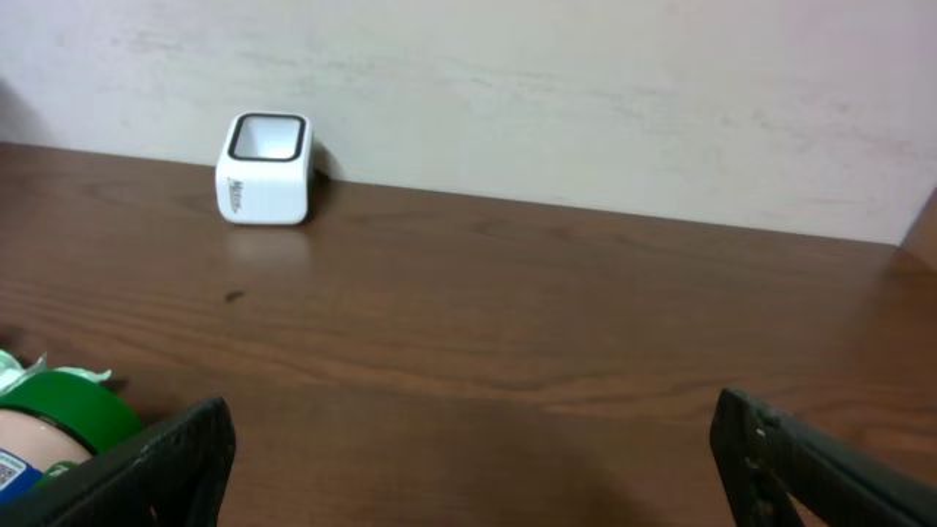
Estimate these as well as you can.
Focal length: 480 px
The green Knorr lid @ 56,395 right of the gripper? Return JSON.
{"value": false}
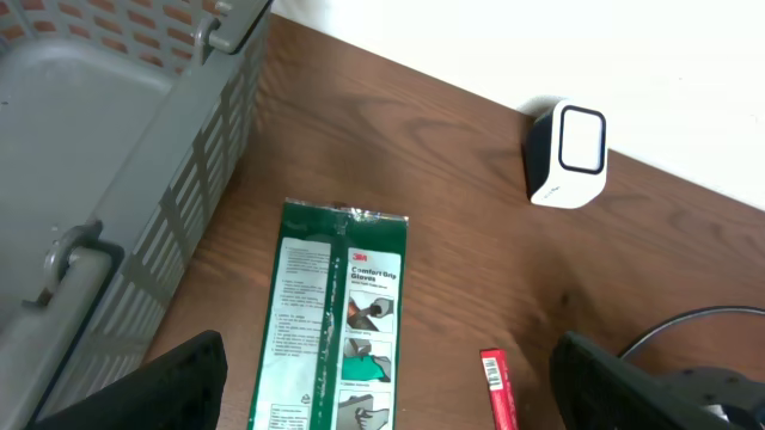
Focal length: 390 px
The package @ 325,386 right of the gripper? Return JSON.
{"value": false}
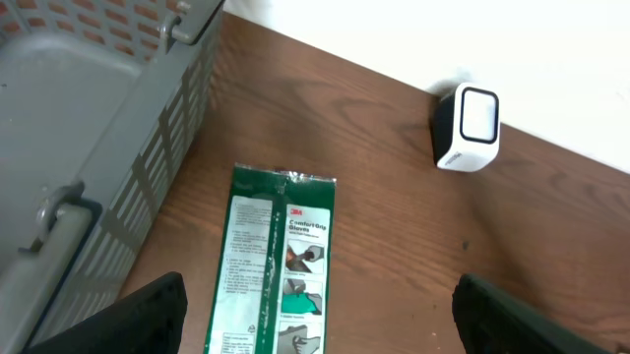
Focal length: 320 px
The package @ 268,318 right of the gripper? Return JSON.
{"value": false}
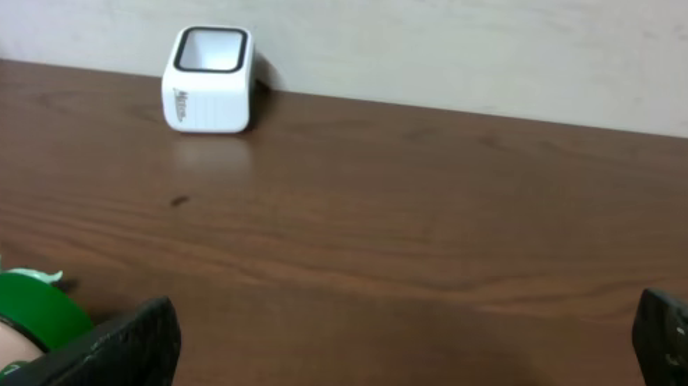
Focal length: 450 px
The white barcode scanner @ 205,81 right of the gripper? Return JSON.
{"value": false}
